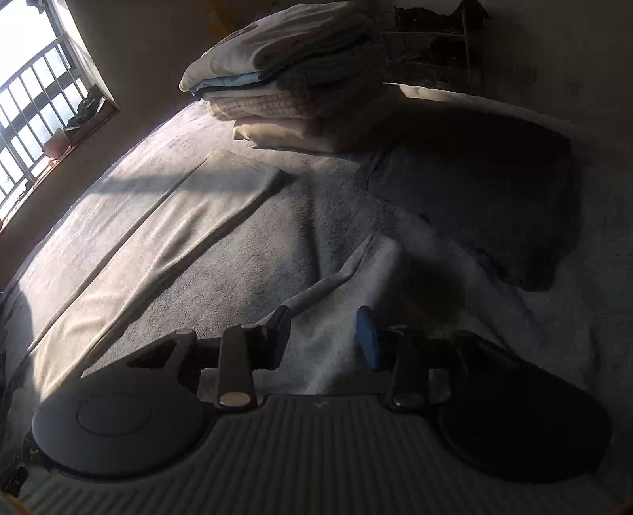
1. Are the camera and point (185,301) separated by more than 0.1 m?
Yes.
2. How much farther from the viewer is point (107,247) than point (230,212) in metres?
Estimated 0.106 m.
3. Of point (130,298) and point (103,142), which has the smaller depth?
Going with point (130,298).
